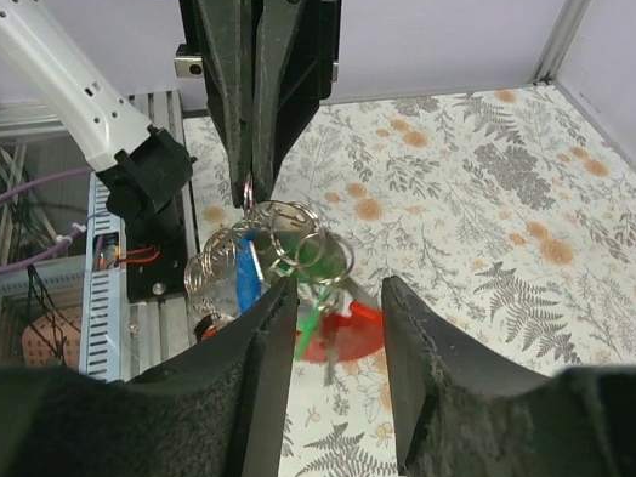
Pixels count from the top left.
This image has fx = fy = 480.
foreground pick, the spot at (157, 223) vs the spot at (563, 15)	The spot at (157, 223).
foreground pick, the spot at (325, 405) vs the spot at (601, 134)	The spot at (325, 405).
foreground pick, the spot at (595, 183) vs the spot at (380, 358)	The spot at (380, 358).
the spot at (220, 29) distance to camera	0.175 metres.
